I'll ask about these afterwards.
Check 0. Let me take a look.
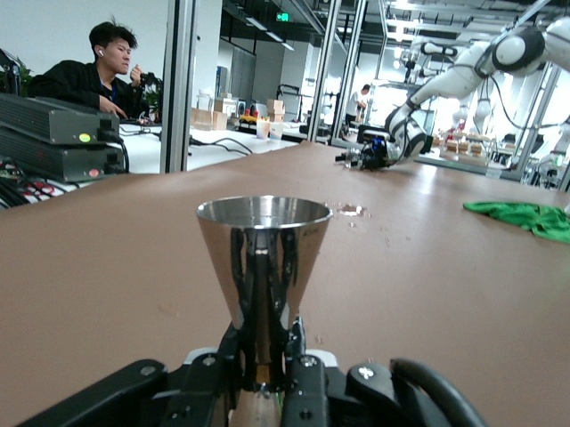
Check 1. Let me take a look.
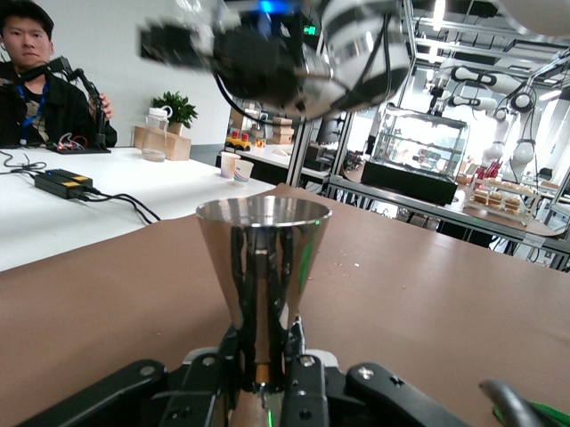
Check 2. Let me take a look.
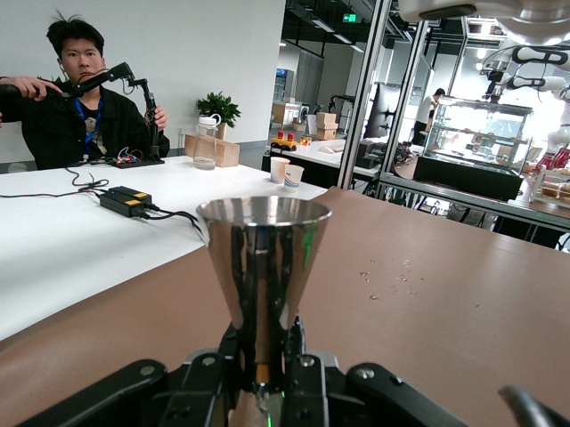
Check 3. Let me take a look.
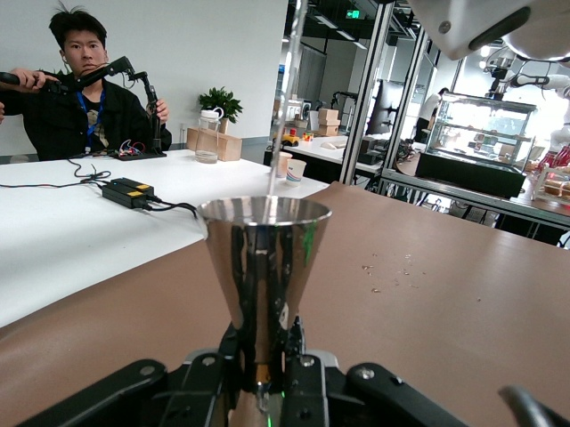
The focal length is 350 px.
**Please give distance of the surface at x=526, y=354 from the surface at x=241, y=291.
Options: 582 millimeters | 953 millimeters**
582 millimeters

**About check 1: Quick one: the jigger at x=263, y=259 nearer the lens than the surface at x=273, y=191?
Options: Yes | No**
Yes

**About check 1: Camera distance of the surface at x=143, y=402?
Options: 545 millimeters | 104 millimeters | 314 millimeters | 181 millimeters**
104 millimeters

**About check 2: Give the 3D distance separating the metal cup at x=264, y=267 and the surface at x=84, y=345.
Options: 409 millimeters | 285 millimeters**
409 millimeters

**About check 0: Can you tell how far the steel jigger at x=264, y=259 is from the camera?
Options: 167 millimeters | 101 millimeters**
101 millimeters

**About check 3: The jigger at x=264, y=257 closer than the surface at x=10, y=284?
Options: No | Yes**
Yes

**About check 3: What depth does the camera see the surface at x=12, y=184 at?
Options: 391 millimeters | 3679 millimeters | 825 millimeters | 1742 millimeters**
825 millimeters

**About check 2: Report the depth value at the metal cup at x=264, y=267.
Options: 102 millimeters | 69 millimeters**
102 millimeters

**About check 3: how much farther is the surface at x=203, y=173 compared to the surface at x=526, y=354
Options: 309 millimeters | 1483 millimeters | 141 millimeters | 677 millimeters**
677 millimeters

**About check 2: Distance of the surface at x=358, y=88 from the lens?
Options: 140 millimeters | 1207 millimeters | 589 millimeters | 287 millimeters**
1207 millimeters

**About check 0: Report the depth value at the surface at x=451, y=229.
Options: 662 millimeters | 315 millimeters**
662 millimeters

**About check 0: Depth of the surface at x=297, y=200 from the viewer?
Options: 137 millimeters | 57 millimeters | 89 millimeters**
137 millimeters

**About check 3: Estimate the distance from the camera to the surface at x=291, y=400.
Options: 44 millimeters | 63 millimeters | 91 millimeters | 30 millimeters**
91 millimeters

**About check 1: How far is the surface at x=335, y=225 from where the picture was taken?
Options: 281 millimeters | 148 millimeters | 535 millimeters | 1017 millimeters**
1017 millimeters

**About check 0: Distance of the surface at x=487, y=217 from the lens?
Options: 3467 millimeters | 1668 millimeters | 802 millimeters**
802 millimeters

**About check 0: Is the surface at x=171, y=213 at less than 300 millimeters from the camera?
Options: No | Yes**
No

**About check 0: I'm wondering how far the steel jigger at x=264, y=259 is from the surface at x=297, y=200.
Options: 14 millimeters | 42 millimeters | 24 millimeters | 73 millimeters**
42 millimeters

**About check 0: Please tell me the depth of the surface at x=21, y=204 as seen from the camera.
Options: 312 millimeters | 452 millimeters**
452 millimeters

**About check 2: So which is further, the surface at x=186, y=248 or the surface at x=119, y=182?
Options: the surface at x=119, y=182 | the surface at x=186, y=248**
the surface at x=119, y=182

